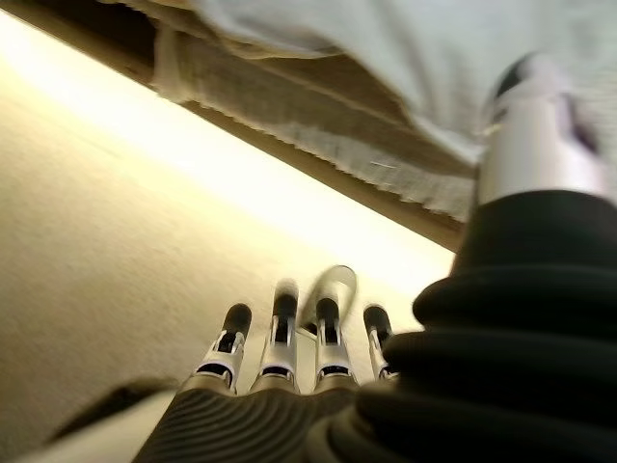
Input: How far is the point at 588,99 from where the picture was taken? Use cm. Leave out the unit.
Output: 17.0
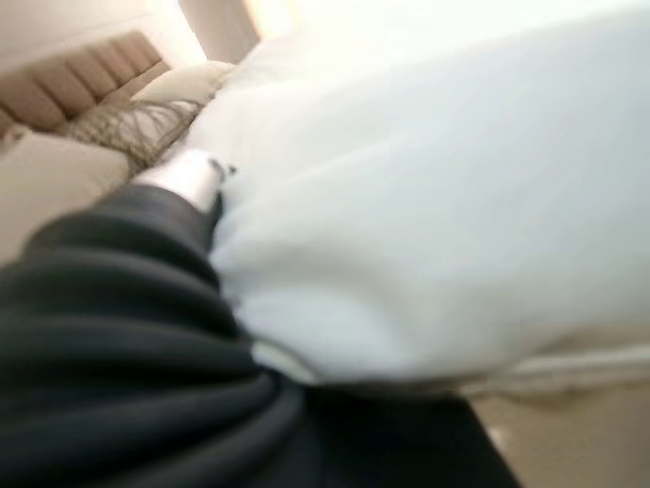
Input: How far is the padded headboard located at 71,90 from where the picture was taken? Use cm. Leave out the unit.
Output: 132.6
